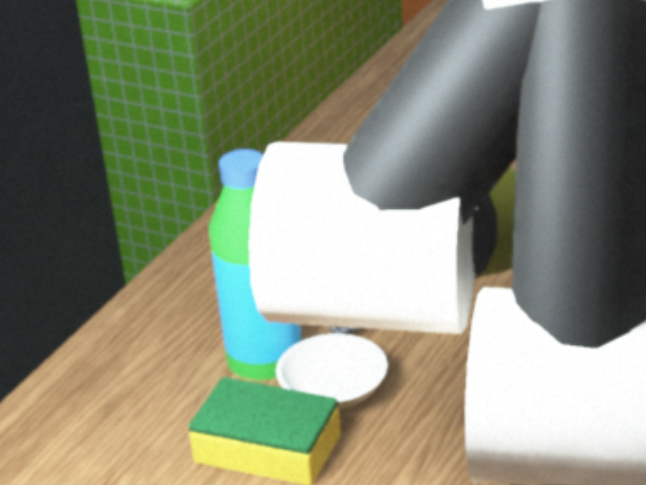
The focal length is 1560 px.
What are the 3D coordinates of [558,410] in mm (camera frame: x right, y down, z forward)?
(112, 80, 745)

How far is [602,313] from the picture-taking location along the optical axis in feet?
2.446

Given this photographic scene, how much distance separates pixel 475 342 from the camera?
760 millimetres

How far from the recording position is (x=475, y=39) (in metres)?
0.757

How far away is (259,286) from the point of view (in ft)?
2.699

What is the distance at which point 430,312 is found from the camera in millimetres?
813

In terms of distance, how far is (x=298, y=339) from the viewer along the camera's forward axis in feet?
3.683

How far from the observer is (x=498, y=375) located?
2.467ft

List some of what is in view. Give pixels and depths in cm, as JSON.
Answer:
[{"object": "sponge", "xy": [266, 429], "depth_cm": 102.1}, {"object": "bowl", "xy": [334, 368], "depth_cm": 111.7}]

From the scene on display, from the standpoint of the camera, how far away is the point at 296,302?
0.826 meters
